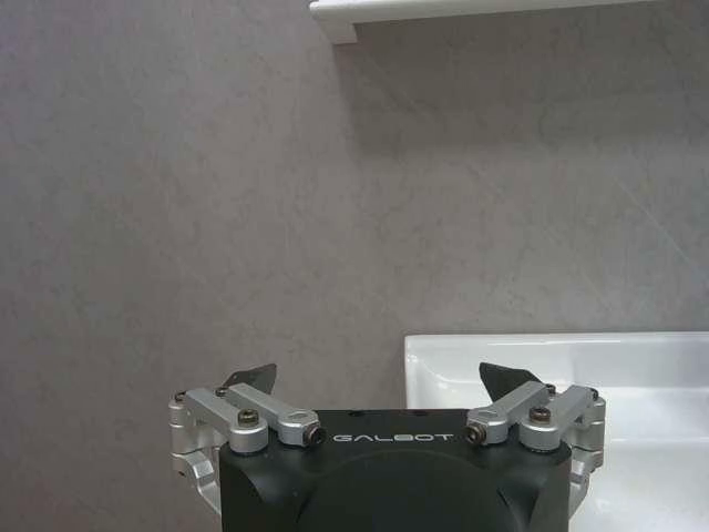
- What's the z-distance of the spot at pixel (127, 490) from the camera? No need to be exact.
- Approximately 73 cm.
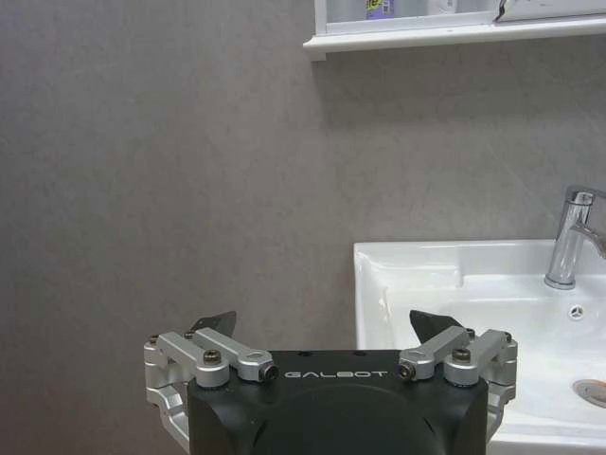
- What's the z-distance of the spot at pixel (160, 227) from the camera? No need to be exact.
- Approximately 84 cm.
